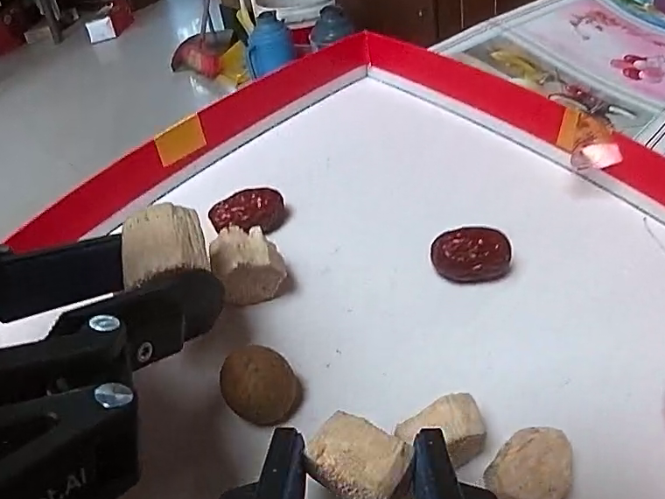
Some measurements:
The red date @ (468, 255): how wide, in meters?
0.020

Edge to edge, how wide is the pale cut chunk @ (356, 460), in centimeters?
2.2

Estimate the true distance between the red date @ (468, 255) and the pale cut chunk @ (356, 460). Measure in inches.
3.8

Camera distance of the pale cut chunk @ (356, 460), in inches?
4.5

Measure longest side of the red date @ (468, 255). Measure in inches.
1.1

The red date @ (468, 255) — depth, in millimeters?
186

